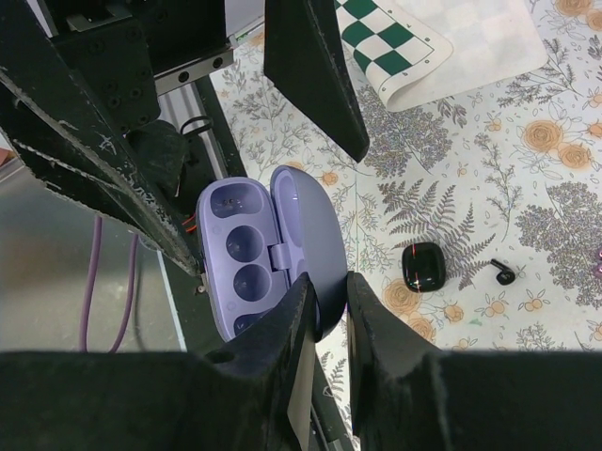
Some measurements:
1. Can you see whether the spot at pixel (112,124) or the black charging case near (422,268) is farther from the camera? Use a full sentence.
Depth comparison of the spot at pixel (112,124) and the black charging case near (422,268): the farther is the black charging case near (422,268).
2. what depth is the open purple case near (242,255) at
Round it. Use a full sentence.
The distance between the camera and the open purple case near (242,255) comes out to 15cm.
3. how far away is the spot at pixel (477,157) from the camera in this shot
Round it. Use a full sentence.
Judging by eye, the spot at pixel (477,157) is 45cm from the camera.
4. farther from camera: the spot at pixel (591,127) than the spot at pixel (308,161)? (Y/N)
N.
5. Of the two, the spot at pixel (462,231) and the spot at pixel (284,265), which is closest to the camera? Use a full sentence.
Of the spot at pixel (462,231) and the spot at pixel (284,265), nearest the camera position is the spot at pixel (284,265).
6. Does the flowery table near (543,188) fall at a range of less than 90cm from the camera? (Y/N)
Y.
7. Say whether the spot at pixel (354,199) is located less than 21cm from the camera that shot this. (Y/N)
N.
